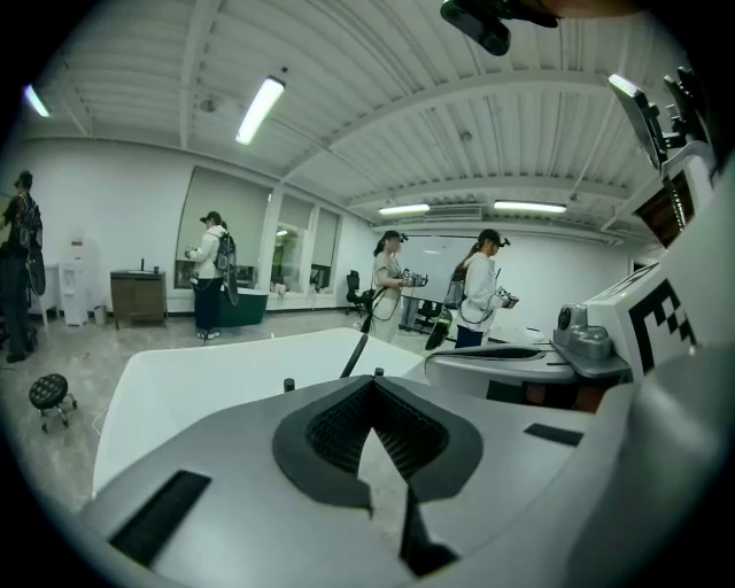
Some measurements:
How far is the spot at pixel (308, 244) from me, looking through this camera? ~12.4 ft
Guess how far the spot at pixel (295, 258) is from the lens. ~12.1 ft
Distance of the spot at pixel (488, 164) from camera < 2.5 ft? (yes/no) no
How far off is the spot at pixel (388, 163) from whoever took this picture? ~7.9 ft
Of the spot at pixel (428, 269) and the spot at pixel (502, 258), which is a longer way from the camera? the spot at pixel (502, 258)
At what distance from the camera does the spot at pixel (396, 292) appear? ~6.0 ft
